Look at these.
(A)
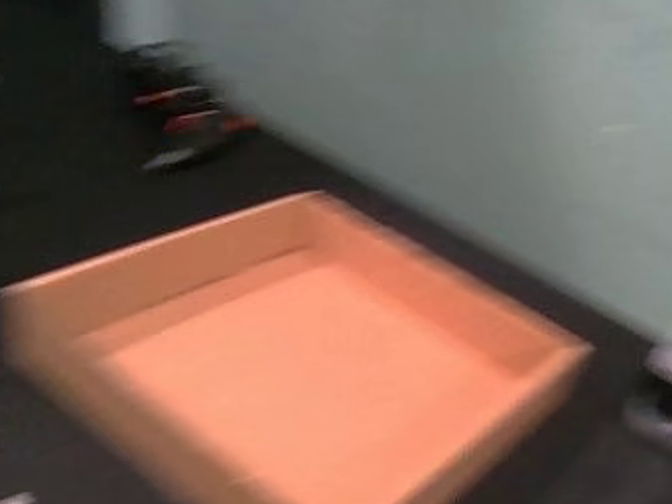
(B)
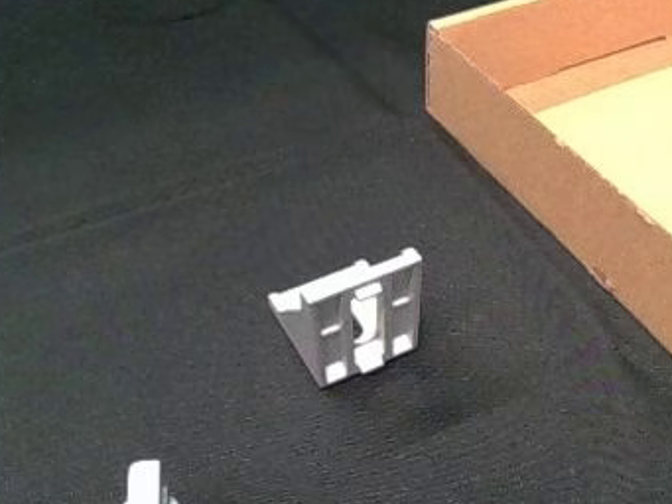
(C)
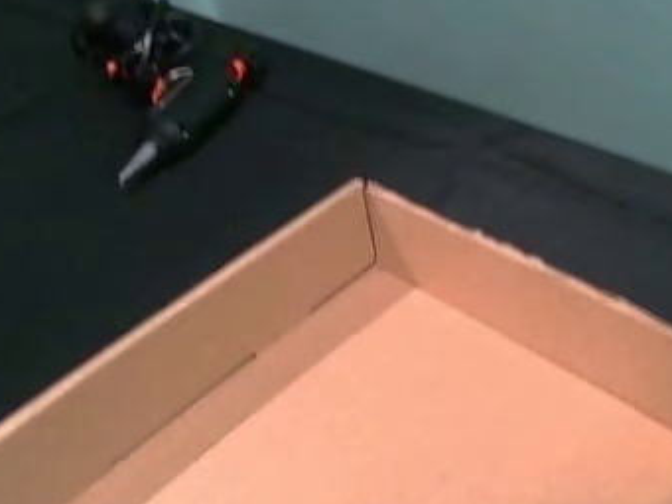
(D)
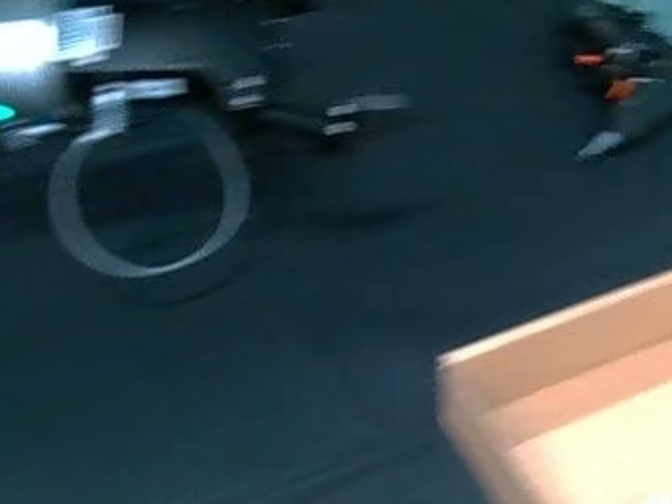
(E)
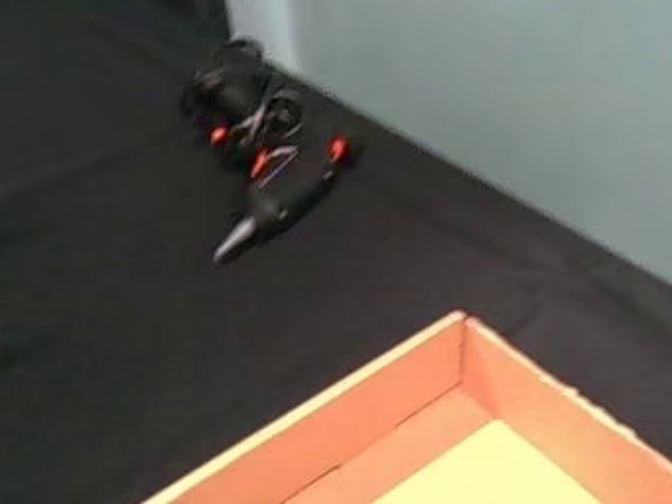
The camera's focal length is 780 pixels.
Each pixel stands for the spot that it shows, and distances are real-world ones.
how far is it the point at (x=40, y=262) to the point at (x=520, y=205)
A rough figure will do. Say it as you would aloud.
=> twenty-six centimetres
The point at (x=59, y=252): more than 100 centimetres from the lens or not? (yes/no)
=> no
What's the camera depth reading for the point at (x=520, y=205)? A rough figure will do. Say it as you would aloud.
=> forty-three centimetres
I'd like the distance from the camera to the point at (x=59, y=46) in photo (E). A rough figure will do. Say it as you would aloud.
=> sixty-one centimetres
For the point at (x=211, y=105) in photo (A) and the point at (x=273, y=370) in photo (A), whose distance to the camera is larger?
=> the point at (x=211, y=105) in photo (A)
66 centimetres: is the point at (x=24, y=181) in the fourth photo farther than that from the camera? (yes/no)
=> no
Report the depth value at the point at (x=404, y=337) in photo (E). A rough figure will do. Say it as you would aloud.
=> thirty-five centimetres
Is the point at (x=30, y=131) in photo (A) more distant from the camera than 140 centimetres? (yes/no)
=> no
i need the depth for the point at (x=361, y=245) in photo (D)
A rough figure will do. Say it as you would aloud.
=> forty-two centimetres
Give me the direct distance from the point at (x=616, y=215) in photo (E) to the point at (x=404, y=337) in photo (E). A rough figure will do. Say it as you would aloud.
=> forty-five centimetres
